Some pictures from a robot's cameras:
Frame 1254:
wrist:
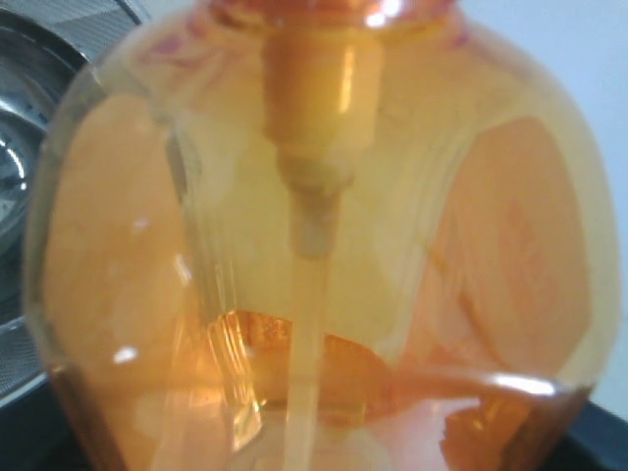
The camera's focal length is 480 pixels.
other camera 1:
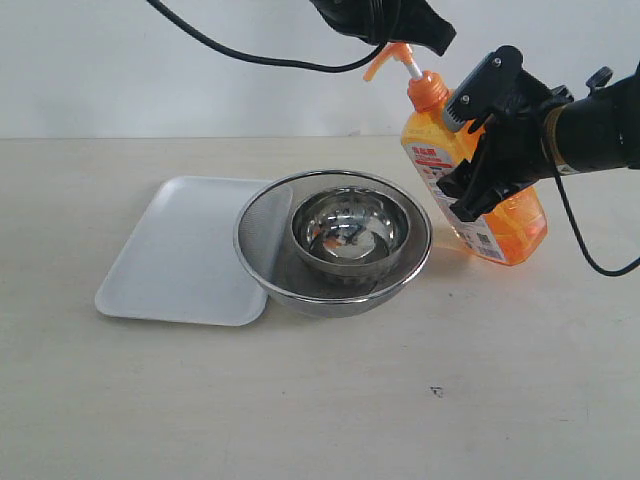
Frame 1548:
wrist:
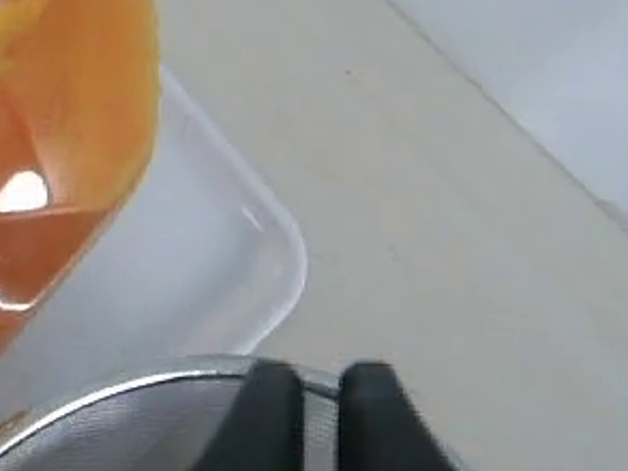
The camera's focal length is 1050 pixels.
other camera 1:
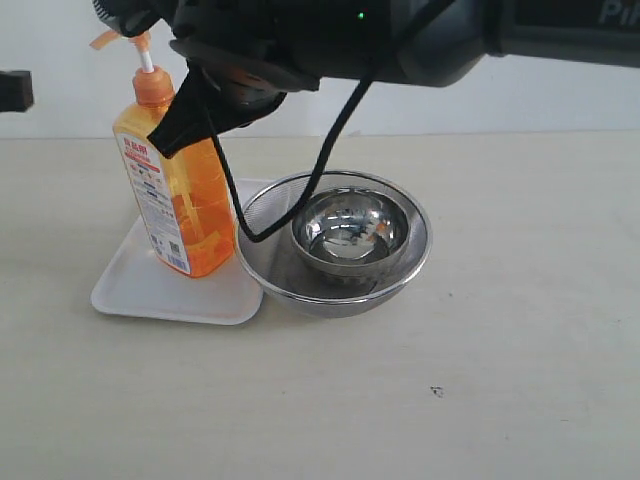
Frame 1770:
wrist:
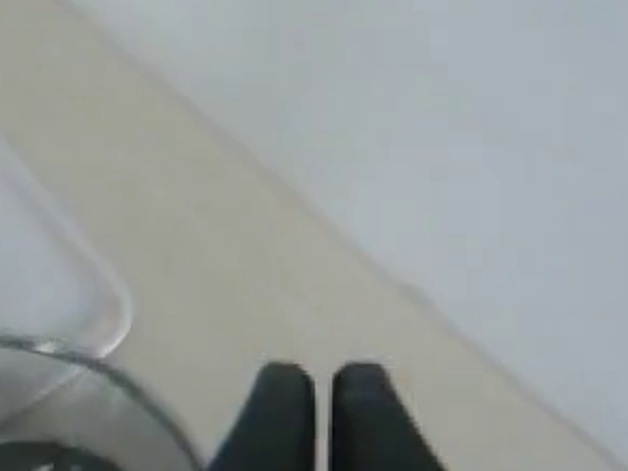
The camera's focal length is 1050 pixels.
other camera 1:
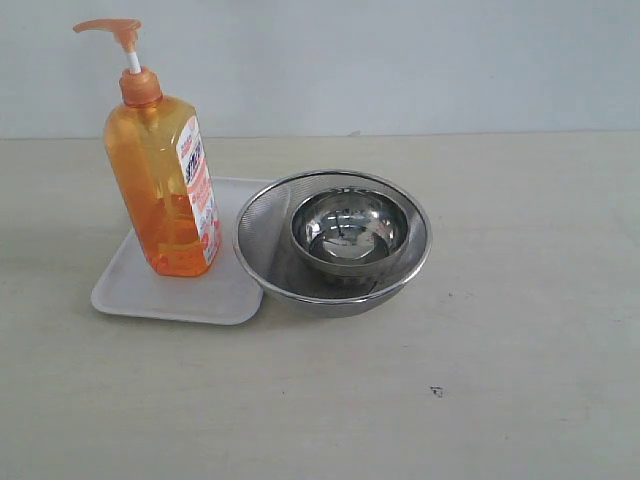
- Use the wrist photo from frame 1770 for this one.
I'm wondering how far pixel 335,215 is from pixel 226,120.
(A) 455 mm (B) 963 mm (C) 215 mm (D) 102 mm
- D
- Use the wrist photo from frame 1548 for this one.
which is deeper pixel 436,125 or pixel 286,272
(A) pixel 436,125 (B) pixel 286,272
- A
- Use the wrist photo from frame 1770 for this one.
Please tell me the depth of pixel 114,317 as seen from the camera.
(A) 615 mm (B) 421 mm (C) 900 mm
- A
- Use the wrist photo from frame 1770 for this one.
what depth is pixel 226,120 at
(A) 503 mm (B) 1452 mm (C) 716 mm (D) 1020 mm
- C
